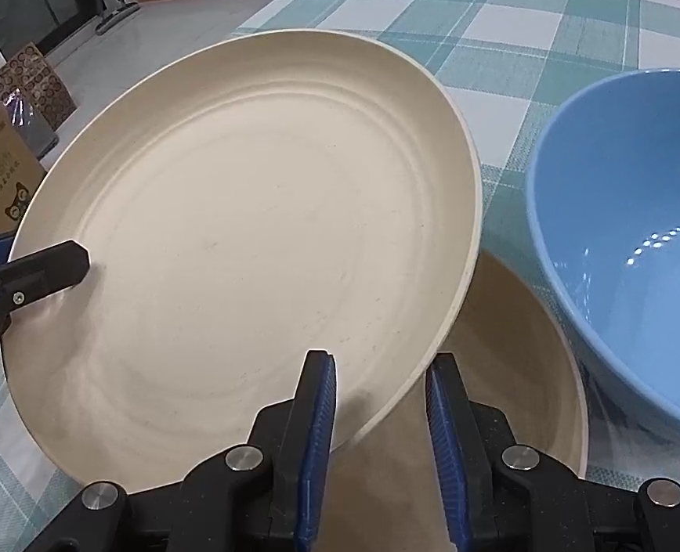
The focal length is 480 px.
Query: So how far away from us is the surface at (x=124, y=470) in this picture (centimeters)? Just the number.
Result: 13.7
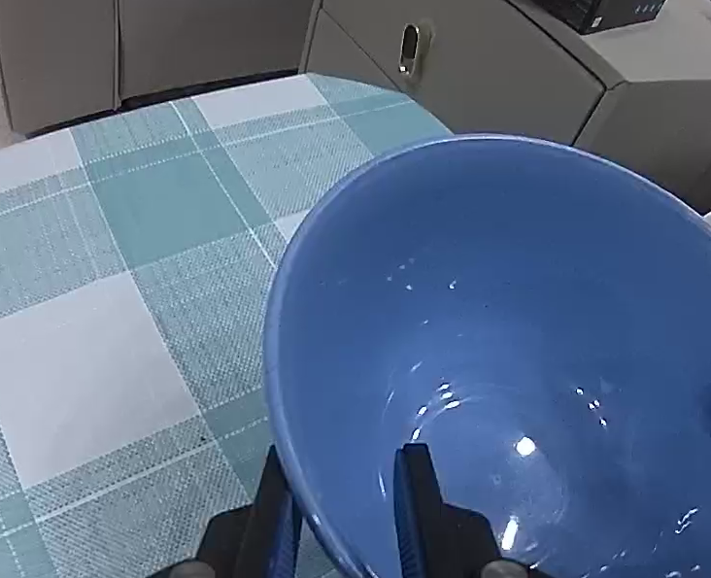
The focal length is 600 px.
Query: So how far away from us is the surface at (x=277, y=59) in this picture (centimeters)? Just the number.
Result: 97.9
